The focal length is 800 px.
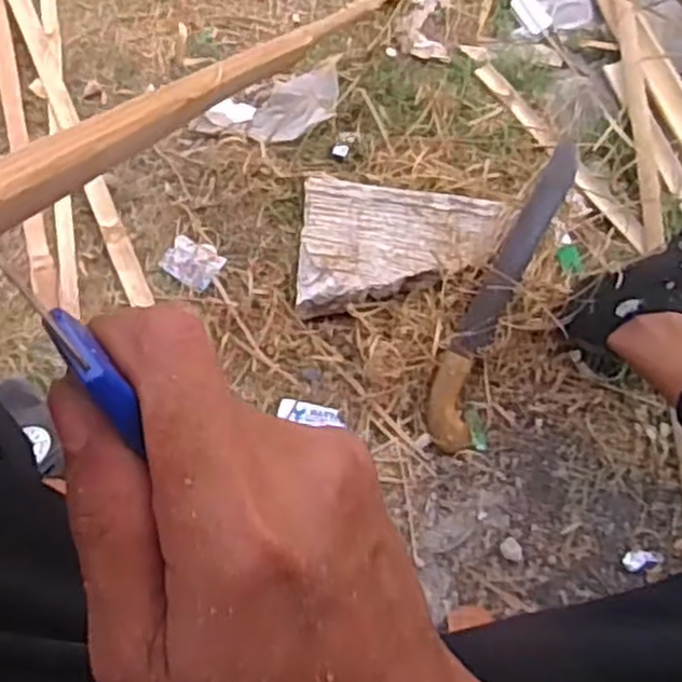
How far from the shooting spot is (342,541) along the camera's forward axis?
165 mm

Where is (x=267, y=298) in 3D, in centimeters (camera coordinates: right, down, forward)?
(-7.9, -4.6, 84.3)

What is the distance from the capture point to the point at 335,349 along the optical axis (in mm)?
833

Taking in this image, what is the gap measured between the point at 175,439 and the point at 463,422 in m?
0.67

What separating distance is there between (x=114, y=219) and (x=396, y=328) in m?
0.33

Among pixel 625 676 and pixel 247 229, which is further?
pixel 247 229

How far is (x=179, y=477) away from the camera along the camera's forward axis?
15.0cm

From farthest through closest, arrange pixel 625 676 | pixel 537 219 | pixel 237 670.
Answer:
1. pixel 537 219
2. pixel 625 676
3. pixel 237 670

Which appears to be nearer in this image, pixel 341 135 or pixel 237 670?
pixel 237 670

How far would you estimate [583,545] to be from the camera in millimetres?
797

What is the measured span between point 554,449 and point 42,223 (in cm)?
59.5

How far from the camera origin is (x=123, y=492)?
0.16 m

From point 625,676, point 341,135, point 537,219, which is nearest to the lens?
point 625,676

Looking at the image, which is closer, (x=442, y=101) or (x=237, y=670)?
(x=237, y=670)

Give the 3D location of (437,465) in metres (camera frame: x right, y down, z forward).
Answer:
(0.094, 0.121, 0.813)

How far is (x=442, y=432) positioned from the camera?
0.80 m

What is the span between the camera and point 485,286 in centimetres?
80.5

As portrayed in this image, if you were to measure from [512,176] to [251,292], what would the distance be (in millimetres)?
312

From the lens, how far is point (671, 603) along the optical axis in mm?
474

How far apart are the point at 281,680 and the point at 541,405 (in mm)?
698

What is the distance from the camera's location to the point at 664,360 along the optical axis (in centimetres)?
68.6

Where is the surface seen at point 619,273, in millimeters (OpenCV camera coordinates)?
(260, -65, 761)

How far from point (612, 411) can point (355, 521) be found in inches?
27.97
